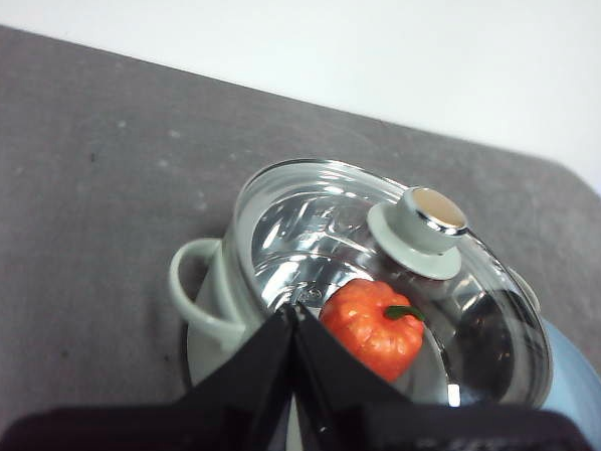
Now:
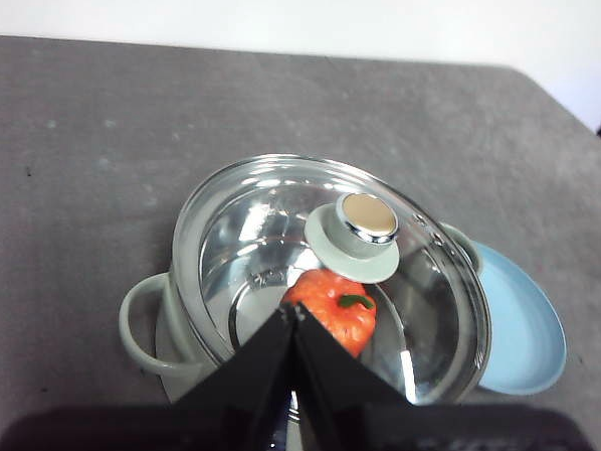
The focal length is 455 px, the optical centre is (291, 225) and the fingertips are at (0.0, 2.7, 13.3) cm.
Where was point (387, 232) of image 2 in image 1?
[456, 226]
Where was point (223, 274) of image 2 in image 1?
[271, 270]
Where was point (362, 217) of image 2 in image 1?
[432, 209]
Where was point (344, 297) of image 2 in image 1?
[392, 308]
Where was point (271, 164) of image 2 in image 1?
[335, 172]
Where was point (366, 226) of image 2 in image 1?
[436, 216]
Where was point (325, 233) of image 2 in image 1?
[388, 225]
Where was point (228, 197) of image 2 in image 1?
[289, 191]
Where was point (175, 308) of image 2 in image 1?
[225, 269]
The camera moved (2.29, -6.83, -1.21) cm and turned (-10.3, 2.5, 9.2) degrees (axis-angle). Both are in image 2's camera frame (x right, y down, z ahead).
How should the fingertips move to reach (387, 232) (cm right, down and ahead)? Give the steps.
Same point in image 1: (456, 226)
Lens distortion: small
With the camera's turn undone = (456, 226) rotated by (10.3, -2.5, -9.2) degrees = (429, 119)
Disparity in y = 119 - 232 = -113 px
Pixels from centre = 119 - 225 = -106 px
Depth = (focal length * move down - pixels from centre * move ahead) / disparity = (455 * (-6.83) - (-106) * (-1.21)) / (-113) = (-3107.65 - 128.26) / (-113) = -3235.91 / (-113) = 28.6 cm
Right of the camera = (x - centre x) * depth / focal length = (387 - 291) * 28.6 / 455 = 6.0 cm
Down from the camera = (y - centre y) * depth / focal length = (232 - 225) * 28.6 / 455 = 0.4 cm
Offset = (right, down, depth) - fingertips = (6.0, 0.4, 28.6) - (0.0, 2.7, 13.3) = (6.0, -2.3, 15.3) cm
If I closed now, would that point be between the fingertips? no
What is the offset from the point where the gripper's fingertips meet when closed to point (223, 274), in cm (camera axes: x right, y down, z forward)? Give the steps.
Same point in image 1: (271, 270)
Lens distortion: small
With the camera's turn undone = (271, 270) rotated by (10.3, -2.5, -9.2) degrees = (252, 193)
Disparity in y = 193 - 274 = -81 px
Pixels from centre = 193 - 225 = -32 px
Depth = (focal length * move down - pixels from centre * move ahead) / disparity = (455 * (-6.83) - (-32) * (-1.21)) / (-81) = (-3107.65 - 38.72) / (-81) = -3146.37 / (-81) = 38.8 cm
Right of the camera = (x - centre x) * depth / focal length = (223 - 291) * 38.8 / 455 = -5.8 cm
Down from the camera = (y - centre y) * depth / focal length = (274 - 225) * 38.8 / 455 = 4.2 cm
Offset = (right, down, depth) - fingertips = (-5.8, 4.2, 38.8) - (0.0, 2.7, 13.3) = (-5.8, 1.5, 25.5) cm
If I closed now, would that point be between the fingertips? no
